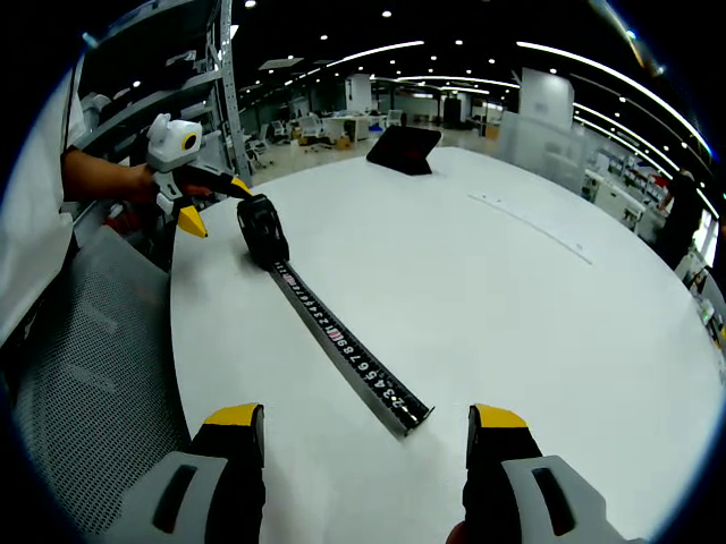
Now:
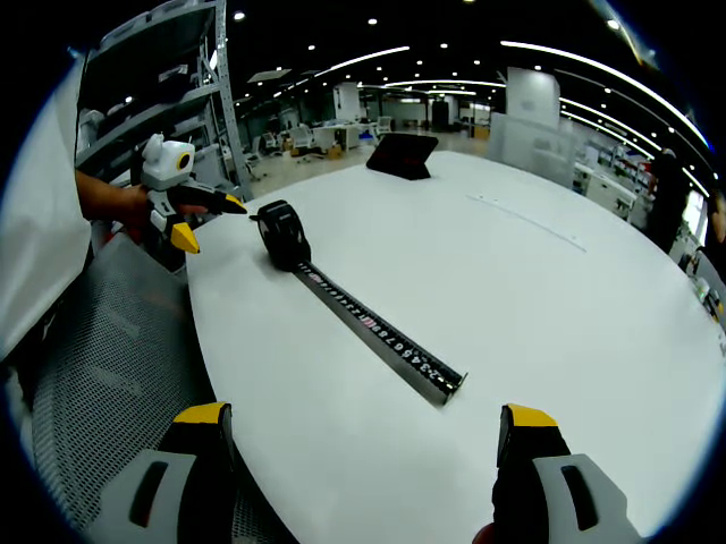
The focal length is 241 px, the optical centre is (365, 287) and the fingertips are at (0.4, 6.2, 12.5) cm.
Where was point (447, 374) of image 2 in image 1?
[413, 405]
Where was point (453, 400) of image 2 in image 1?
[414, 434]
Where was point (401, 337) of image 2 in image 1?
[367, 355]
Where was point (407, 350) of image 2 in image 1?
[372, 371]
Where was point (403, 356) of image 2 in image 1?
[366, 378]
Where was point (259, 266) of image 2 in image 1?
[238, 263]
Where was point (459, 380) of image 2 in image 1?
[425, 413]
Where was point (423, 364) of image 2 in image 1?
[387, 389]
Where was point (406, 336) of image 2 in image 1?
[373, 355]
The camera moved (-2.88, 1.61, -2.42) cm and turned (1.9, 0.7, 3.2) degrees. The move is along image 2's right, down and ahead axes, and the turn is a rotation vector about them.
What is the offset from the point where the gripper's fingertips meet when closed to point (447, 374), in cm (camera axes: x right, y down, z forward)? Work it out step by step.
Match in image 1: (413, 405)
Lens distortion: small
Without the rotation = (413, 405) rotated by (-1.9, -0.7, -3.2) degrees = (418, 412)
Parallax in y = 412 - 374 = 38 px
Pixels from centre = 412 - 287 = 125 px
Depth = (focal length * move down - pixels from centre * move ahead) / parallax = (241 * 1.61 - 125 * (-2.42)) / 38 = (388.01 - (-302.5)) / 38 = 690.51 / 38 = 18.2 cm
Right of the camera ~ 6.8 cm
Down from the camera ~ 7.2 cm
Offset = (right, down, depth) - fingertips = (6.8, 7.2, 18.2) - (0.4, 6.2, 12.5) = (6.4, 1.0, 5.7) cm
Between the fingers? no
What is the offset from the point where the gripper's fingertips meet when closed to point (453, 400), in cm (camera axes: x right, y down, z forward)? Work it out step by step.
Match in image 1: (414, 434)
Lens distortion: too large to triangulate
Depth ~ 16.9 cm
Right of the camera ~ 7.0 cm
Down from the camera ~ 9.1 cm
Offset = (right, down, depth) - fingertips = (7.0, 9.1, 16.9) - (0.4, 6.2, 12.5) = (6.6, 2.9, 4.4) cm
Between the fingers? no
